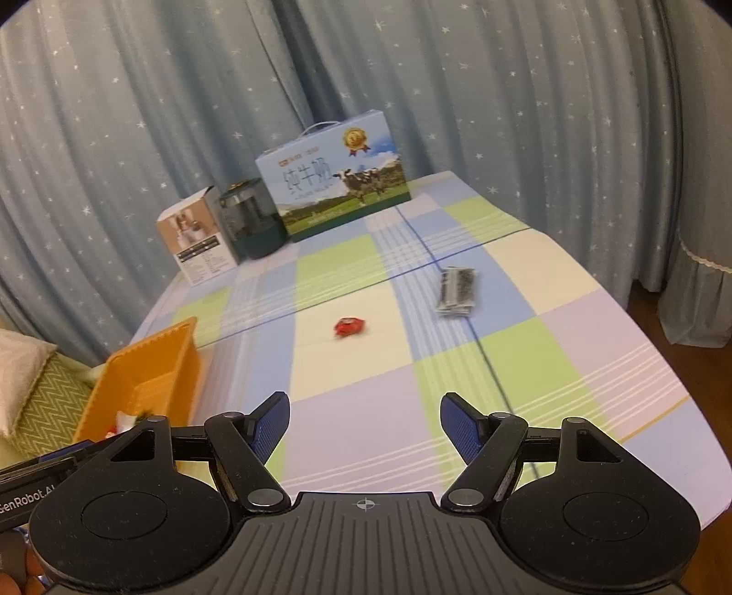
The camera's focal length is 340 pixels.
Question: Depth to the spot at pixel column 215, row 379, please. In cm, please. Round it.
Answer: The depth is 46 cm.

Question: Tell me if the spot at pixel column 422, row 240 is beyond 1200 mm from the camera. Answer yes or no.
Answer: no

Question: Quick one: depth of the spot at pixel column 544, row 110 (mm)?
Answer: Roughly 810 mm from the viewpoint.

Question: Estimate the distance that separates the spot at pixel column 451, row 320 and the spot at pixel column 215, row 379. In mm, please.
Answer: 334 mm or so.

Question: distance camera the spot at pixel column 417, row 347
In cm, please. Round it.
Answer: Looks like 38 cm.

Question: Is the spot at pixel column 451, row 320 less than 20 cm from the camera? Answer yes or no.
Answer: no

